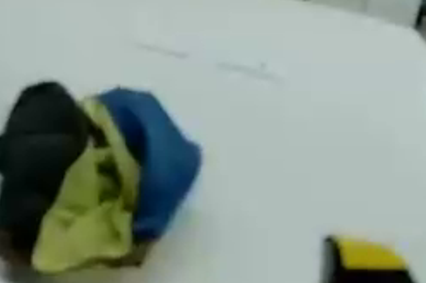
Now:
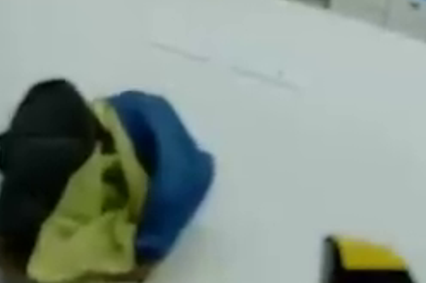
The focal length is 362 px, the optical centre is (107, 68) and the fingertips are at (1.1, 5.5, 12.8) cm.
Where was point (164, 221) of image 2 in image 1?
[157, 207]
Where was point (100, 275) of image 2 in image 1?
[100, 260]
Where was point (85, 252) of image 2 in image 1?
[85, 241]
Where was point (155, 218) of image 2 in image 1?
[148, 205]
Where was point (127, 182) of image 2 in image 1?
[121, 173]
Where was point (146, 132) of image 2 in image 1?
[136, 127]
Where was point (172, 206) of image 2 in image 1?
[164, 193]
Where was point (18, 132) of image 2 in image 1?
[14, 133]
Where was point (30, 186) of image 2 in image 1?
[30, 182]
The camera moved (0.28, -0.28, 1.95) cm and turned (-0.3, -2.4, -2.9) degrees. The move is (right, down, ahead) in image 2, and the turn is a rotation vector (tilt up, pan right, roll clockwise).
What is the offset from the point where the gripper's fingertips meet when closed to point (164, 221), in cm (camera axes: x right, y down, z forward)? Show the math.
In image 1: (157, 207)
Lens distortion: too large to triangulate
Depth by eye ≈ 22.5 cm
Right of the camera ≈ 3.8 cm
Down from the camera ≈ 10.2 cm
Offset = (right, down, depth) - fingertips = (3.8, 10.2, 22.5) - (1.1, 5.5, 12.8) = (2.7, 4.7, 9.7) cm
Is that point where the fingertips would close? no
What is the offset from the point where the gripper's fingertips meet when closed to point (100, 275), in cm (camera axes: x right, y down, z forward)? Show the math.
In image 1: (100, 260)
Lens distortion: too large to triangulate
Depth by eye ≈ 22.1 cm
Right of the camera ≈ -0.5 cm
Down from the camera ≈ 14.3 cm
Offset = (right, down, depth) - fingertips = (-0.5, 14.3, 22.1) - (1.1, 5.5, 12.8) = (-1.6, 8.8, 9.3) cm
Is that point where the fingertips would close? no
